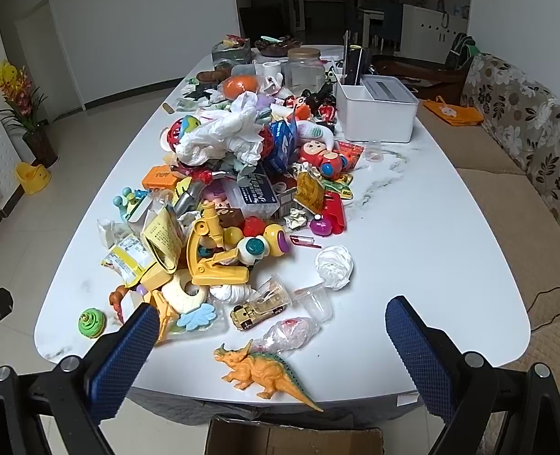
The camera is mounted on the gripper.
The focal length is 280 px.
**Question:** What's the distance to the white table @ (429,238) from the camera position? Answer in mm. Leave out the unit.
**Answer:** 406

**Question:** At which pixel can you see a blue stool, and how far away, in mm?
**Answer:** no blue stool in view

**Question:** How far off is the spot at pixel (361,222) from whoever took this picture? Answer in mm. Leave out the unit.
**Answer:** 435

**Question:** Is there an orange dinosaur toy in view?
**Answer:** yes

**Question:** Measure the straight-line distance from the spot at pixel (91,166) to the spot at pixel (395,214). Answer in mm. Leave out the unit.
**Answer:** 2461

